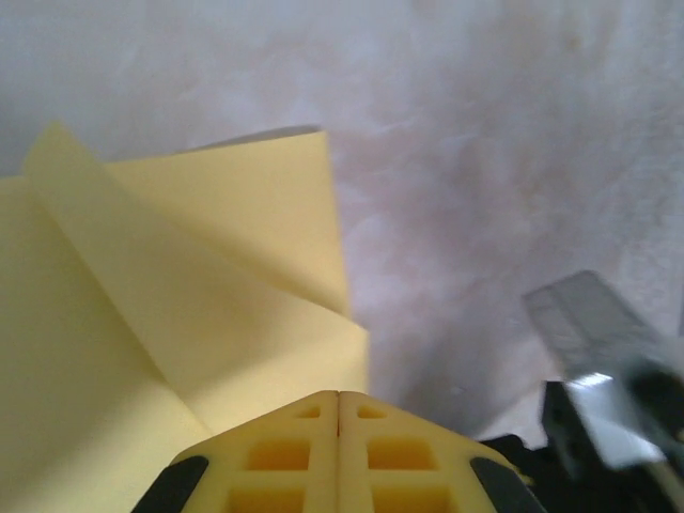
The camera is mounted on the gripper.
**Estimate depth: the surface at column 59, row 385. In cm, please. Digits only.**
8.7

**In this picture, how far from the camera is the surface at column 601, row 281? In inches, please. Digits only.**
4.8

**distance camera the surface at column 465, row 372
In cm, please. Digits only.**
19.5

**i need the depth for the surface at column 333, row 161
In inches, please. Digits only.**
5.0

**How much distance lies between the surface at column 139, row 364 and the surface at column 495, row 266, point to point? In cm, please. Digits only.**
16.0

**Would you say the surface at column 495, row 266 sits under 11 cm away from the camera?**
no

